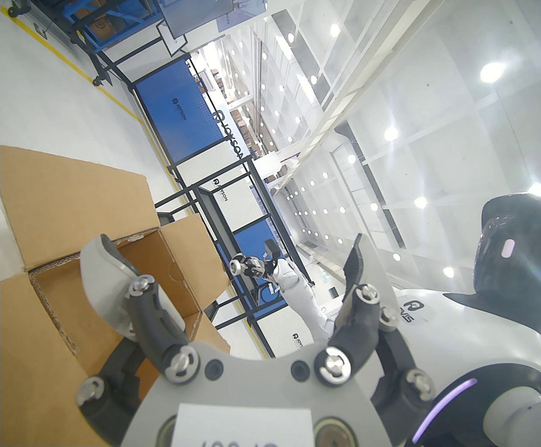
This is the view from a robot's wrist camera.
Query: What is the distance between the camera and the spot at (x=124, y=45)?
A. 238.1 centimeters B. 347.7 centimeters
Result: A
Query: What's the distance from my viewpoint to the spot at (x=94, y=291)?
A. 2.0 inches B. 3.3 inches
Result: B
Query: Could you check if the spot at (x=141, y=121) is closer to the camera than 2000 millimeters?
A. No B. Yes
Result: A
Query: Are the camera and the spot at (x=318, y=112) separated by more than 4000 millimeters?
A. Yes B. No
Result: A
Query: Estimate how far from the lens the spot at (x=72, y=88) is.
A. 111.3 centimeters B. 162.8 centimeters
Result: B
